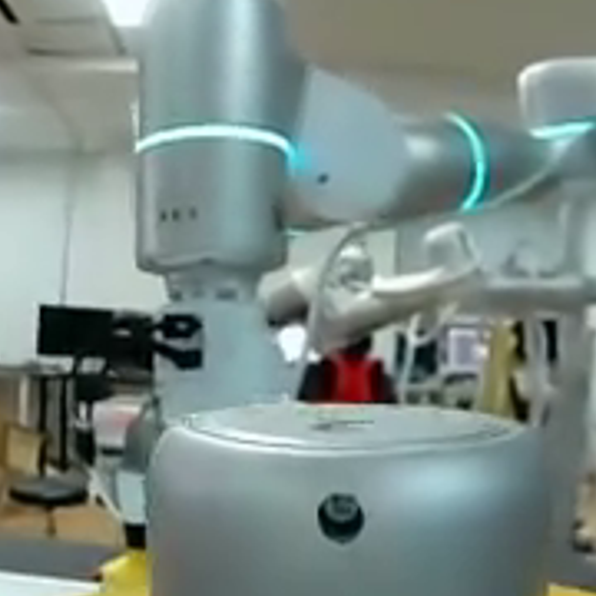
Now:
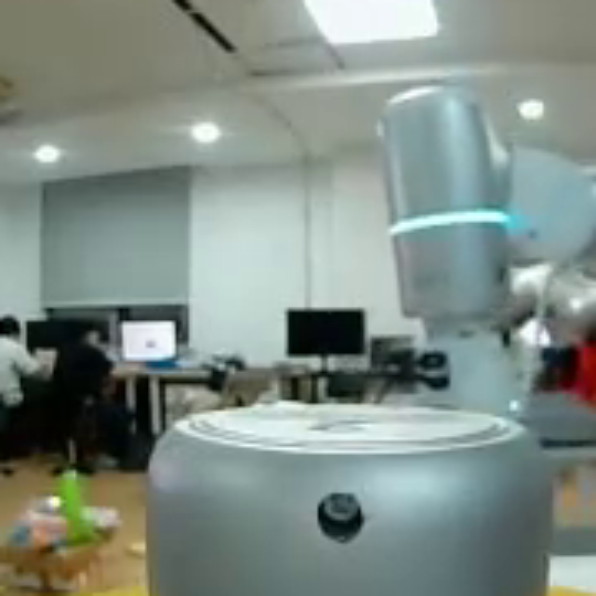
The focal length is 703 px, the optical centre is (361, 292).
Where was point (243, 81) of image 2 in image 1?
[21, 57]
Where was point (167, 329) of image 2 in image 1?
out of view
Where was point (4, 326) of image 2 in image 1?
out of view
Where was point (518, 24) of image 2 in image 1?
[311, 26]
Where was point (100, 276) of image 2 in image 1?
out of view
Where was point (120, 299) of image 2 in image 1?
out of view
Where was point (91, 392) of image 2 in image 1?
out of view
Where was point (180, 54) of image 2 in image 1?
out of view
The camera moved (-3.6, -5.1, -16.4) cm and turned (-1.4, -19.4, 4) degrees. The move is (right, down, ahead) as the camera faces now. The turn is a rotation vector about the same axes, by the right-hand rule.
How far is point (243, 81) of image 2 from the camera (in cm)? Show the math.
In image 1: (21, 57)
Lens distortion: too large to triangulate
Estimated depth ~ 416.5 cm
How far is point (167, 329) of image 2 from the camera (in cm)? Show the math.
In image 1: out of view, so can't triangulate
Estimated depth ~ 515.1 cm
